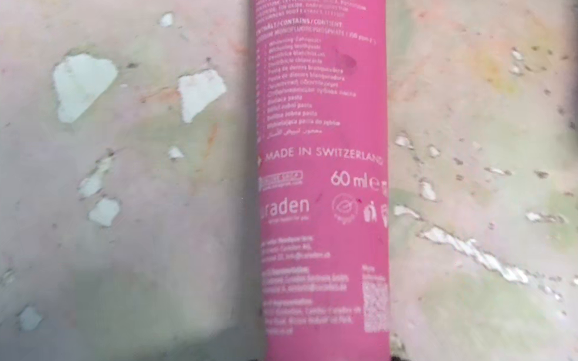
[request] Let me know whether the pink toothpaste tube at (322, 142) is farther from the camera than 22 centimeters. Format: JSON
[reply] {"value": false}
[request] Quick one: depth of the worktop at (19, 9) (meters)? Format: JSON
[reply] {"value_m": 0.125}
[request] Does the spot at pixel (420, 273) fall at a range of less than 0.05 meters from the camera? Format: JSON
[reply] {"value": false}
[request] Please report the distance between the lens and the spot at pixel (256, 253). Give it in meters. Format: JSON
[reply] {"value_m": 0.112}
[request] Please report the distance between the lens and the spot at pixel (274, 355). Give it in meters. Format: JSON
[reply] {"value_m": 0.090}
